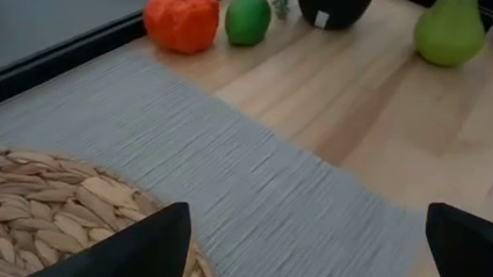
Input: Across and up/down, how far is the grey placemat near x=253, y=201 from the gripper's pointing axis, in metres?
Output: To line the gripper up with the grey placemat near x=253, y=201 in its own frame, it should move 0.031 m left and 0.075 m down.
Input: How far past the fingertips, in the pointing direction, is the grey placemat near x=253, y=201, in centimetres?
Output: 16.5 cm or so.
